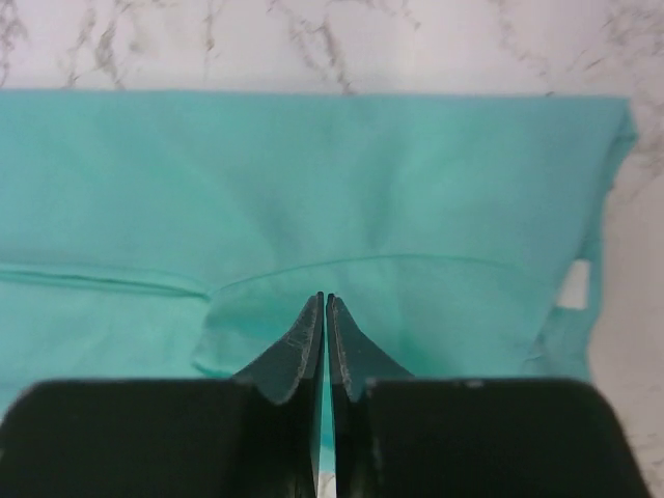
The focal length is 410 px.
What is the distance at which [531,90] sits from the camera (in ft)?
0.74

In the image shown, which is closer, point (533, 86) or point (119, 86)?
point (533, 86)

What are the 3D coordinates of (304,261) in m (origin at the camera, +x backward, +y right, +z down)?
(-0.235, -0.015, 0.007)

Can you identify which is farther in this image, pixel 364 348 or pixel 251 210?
pixel 251 210

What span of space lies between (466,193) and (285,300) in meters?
0.12

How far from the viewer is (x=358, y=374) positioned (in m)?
0.08

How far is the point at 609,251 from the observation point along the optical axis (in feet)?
0.73

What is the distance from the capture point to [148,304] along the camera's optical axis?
25.5 cm

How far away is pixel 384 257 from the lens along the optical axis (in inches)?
9.30

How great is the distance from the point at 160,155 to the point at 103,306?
0.10 m

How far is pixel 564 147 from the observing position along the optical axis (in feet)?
0.72

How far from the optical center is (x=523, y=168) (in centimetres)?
22.5

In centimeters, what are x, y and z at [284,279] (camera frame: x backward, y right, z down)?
(-23.4, -2.6, 1.7)

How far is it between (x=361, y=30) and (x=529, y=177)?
5.13 inches

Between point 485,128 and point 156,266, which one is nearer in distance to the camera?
point 485,128

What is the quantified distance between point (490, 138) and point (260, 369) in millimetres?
199

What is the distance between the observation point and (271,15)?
24.8 centimetres

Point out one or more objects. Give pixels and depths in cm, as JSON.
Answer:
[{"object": "teal cloth", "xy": [311, 166], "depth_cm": 24.3}]
